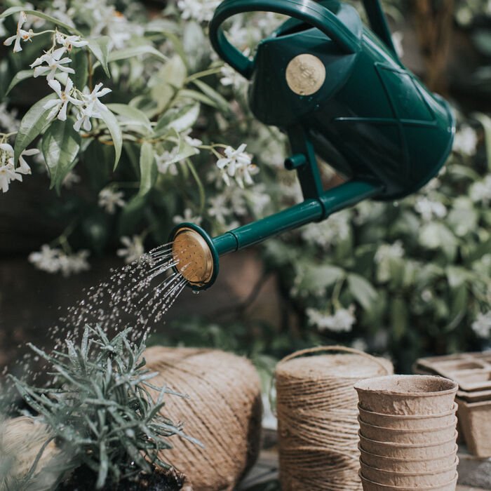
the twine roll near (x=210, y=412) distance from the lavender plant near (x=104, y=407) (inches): 6.7
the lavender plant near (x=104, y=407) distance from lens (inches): 23.8
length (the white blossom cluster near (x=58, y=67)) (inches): 4.2
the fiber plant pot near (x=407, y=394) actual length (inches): 2.9
